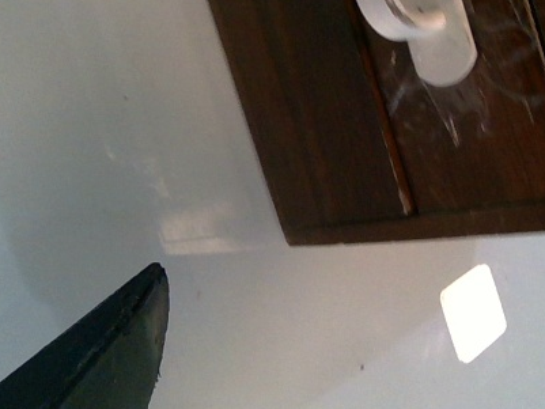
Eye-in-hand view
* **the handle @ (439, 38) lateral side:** right
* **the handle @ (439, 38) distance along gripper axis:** 5 in
